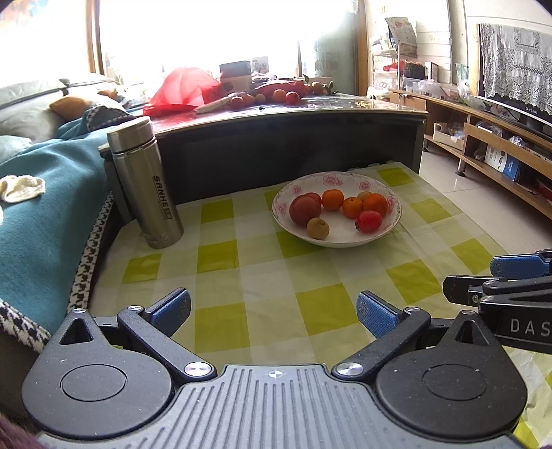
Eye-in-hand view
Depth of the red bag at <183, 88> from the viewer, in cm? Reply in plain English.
Looking through the camera, the red bag at <183, 88> is about 59cm away.
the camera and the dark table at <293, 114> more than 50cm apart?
no
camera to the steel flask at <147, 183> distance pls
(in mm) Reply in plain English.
Looking through the camera, the steel flask at <147, 183> is about 305mm away.
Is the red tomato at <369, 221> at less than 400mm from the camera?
yes
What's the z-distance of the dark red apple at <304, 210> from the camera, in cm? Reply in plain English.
Seen from the camera, the dark red apple at <304, 210> lies at a depth of 34cm.
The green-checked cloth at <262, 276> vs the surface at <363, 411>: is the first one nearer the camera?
no
